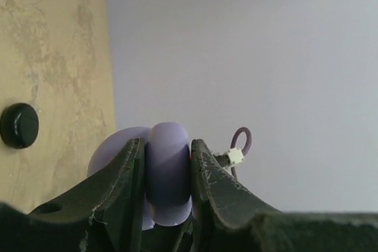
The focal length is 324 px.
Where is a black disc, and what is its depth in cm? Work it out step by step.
Pixel: (19, 125)
Endpoints: (19, 103), (19, 148)
Size in the image = 148 − 103 = 45 px
True size ≈ 4.7 cm
Distance = focal length × true size ÷ size in the image = 324 × 4.7 ÷ 45 = 33.8 cm
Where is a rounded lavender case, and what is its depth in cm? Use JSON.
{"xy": [169, 176], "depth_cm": 13.3}
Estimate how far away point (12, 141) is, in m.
0.328
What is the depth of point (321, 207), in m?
0.761
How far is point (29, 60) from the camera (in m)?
0.394
